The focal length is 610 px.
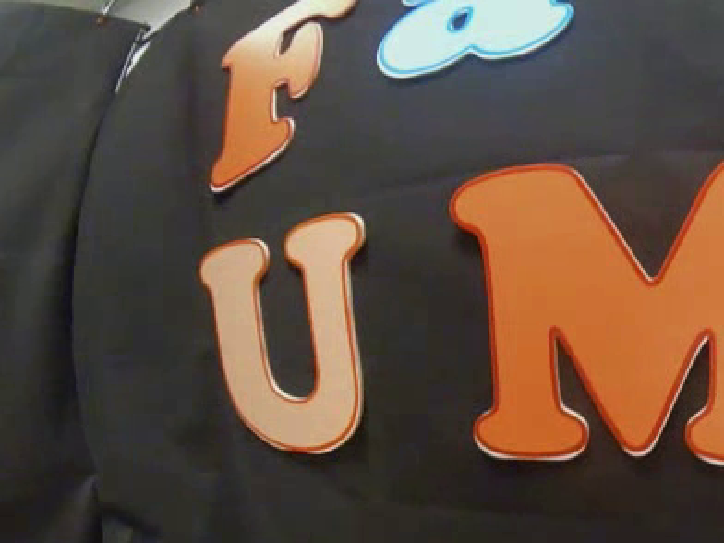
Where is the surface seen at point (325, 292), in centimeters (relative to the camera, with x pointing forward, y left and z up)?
(65.0, 3.9, -2.4)

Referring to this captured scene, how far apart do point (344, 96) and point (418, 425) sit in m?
0.420

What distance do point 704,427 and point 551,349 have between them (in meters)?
0.150

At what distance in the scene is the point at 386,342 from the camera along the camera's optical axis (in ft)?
1.956

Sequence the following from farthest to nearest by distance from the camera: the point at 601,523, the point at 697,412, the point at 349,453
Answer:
the point at 349,453 > the point at 601,523 > the point at 697,412

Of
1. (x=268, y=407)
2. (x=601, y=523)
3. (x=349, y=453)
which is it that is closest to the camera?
(x=601, y=523)

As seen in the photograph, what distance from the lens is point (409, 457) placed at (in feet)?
1.911

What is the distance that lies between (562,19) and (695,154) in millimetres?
213

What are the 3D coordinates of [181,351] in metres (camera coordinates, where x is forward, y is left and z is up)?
(0.846, 0.272, -0.107)

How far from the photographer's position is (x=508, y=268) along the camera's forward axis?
507 mm

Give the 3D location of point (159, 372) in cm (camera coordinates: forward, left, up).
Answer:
(84.1, 31.0, -13.5)

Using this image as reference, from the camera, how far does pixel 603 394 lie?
0.446 metres

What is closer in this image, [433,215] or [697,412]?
[697,412]

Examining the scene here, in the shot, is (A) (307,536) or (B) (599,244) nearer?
(B) (599,244)

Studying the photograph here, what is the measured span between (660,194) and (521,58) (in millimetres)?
213

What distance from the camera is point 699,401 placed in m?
0.394

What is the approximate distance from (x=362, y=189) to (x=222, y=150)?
0.293m

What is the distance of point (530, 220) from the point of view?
0.495m

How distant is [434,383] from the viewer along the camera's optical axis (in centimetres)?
55.9

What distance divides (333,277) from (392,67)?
0.867 feet

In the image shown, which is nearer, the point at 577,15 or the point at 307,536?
the point at 577,15

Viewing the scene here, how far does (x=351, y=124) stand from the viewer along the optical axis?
64.9 cm

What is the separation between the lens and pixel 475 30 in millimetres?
568
